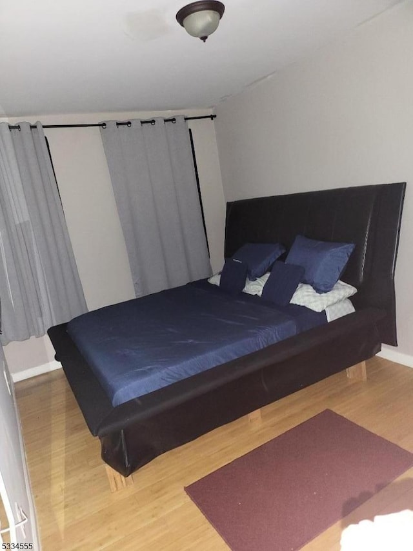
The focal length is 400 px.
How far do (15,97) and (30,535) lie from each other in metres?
2.96

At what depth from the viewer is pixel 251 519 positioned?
1875 millimetres

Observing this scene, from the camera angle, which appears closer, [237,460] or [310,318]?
[237,460]

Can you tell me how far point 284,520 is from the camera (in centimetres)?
184

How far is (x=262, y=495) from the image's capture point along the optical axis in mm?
2006

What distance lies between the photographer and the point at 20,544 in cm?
141

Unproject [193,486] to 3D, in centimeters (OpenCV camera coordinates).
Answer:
(-7, 113, 215)

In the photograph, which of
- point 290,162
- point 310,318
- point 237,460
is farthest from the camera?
point 290,162

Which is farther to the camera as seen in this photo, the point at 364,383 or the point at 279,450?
the point at 364,383

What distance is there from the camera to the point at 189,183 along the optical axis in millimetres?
4473

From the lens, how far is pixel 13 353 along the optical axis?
3912mm

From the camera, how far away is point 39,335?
3.90 meters

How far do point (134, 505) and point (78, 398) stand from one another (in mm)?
656

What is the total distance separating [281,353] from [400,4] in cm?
230

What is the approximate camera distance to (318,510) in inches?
73.6

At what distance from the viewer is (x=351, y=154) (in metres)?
3.09

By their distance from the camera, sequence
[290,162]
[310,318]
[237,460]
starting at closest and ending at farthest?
[237,460] < [310,318] < [290,162]

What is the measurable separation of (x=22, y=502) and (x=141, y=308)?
182cm

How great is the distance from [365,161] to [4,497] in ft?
9.68

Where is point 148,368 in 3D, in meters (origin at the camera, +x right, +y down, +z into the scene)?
(-0.33, 0.53, 2.30)

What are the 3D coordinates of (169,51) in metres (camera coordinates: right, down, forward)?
(-0.24, -1.47, 2.64)

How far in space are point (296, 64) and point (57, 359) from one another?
3.06m

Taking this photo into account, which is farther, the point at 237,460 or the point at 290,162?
the point at 290,162
